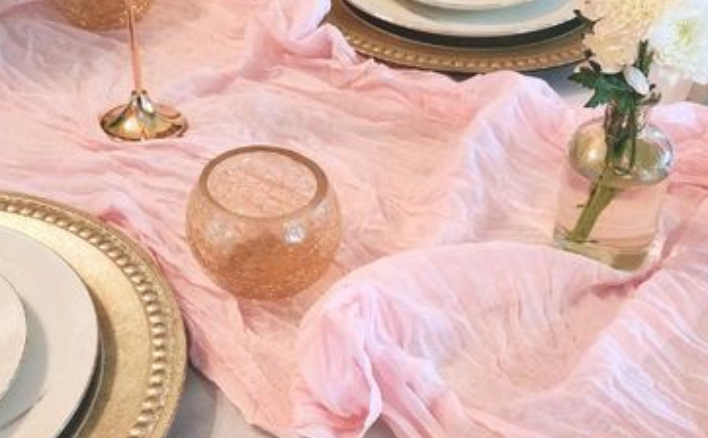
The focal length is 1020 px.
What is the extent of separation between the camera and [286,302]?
0.68 m

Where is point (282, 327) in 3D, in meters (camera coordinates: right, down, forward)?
(-0.05, 0.07, 0.66)

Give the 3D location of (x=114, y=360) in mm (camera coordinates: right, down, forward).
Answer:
(-145, 86, 611)

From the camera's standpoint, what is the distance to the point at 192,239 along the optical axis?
0.67 meters

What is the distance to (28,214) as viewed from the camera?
2.34ft

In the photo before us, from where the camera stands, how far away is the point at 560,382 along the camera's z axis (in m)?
0.62

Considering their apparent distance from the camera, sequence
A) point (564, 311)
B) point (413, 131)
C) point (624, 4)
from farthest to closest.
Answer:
point (413, 131) → point (564, 311) → point (624, 4)

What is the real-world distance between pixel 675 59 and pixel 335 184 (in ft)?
0.93

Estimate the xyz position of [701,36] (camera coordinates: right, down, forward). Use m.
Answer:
(0.20, -0.10, 0.58)

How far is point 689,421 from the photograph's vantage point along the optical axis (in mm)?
584

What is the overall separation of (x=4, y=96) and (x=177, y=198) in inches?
8.5

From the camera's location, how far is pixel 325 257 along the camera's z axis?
665 millimetres

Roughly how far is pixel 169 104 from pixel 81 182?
0.42 ft

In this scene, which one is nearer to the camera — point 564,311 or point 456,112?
point 564,311

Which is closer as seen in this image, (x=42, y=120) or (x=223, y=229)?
(x=223, y=229)

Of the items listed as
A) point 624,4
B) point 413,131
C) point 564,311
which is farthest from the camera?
point 413,131

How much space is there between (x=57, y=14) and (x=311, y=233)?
47cm

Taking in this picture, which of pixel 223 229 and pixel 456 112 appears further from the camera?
pixel 456 112

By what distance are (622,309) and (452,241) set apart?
128 millimetres

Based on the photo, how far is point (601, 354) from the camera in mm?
611

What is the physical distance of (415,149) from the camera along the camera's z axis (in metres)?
0.82

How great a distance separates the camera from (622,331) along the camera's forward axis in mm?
625

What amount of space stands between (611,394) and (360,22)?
481 millimetres
